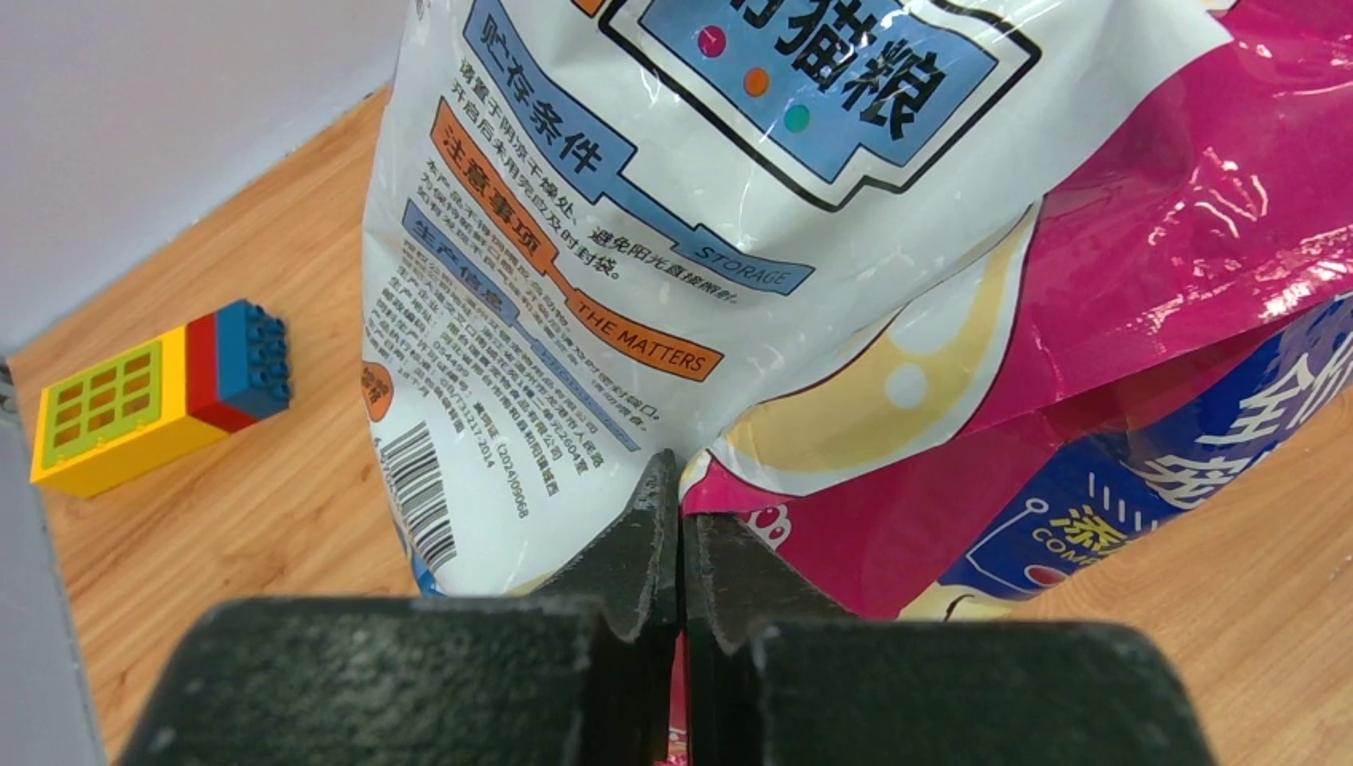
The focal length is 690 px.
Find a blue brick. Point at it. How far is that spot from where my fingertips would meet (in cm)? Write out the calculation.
Where the fingertips would meet: pixel (682, 470), depth ~ 14.9 cm
Blue brick: pixel (251, 367), depth ~ 38.4 cm
Forward = object depth - fingertip depth = 38.4 - 14.9 = 23.5 cm
Right of the fingertips ~ -24.4 cm
Down from the fingertips ~ -3.0 cm
Total distance = sqrt(forward**2 + right**2 + down**2) = sqrt(23.5**2 + (-24.4)**2 + (-3.0)**2) = 34.0 cm
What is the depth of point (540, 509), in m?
0.15
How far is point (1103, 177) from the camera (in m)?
0.09
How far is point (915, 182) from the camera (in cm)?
9.5
